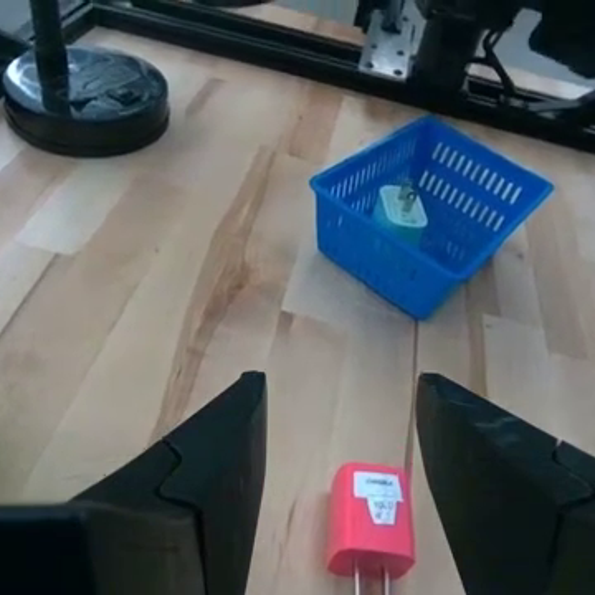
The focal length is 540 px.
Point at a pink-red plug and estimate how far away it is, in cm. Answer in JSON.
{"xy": [369, 516], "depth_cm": 21.6}
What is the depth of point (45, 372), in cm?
27.2
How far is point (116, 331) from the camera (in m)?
0.30
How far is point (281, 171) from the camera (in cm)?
43.3
